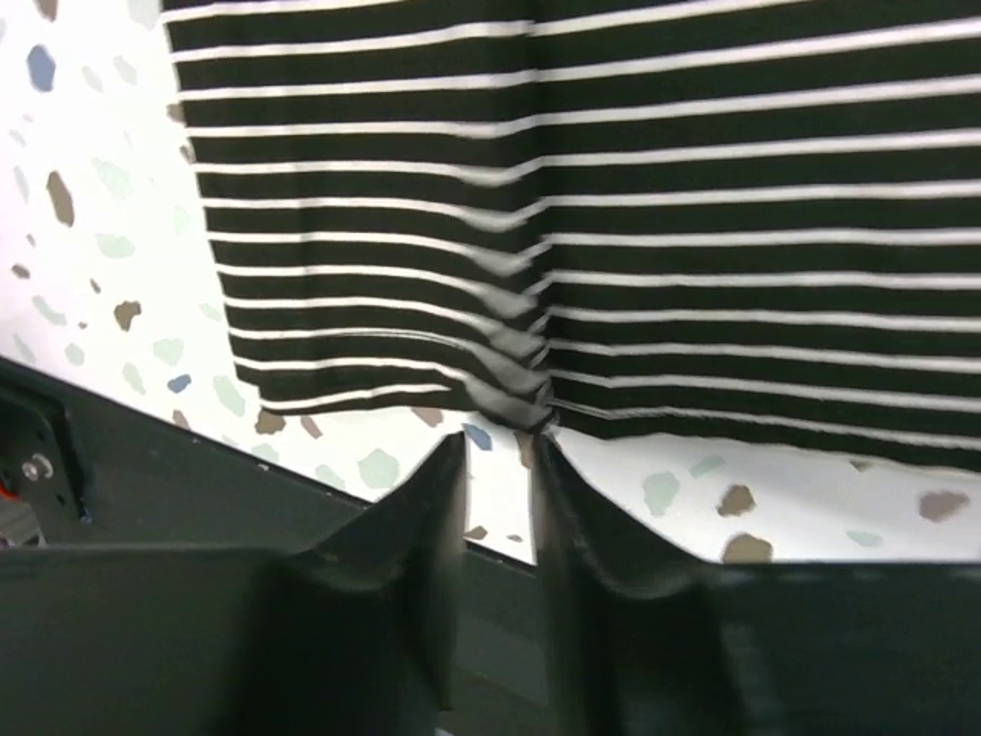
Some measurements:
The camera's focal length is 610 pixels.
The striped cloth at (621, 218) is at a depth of 143 millimeters.
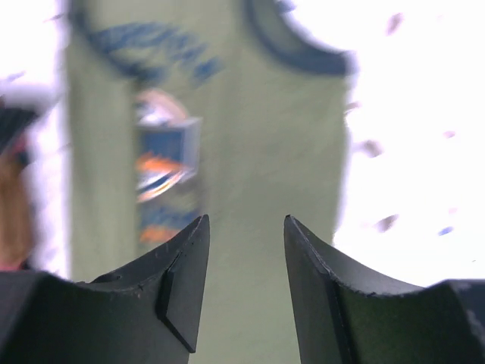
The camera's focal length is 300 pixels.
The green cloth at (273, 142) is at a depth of 295 millimeters.
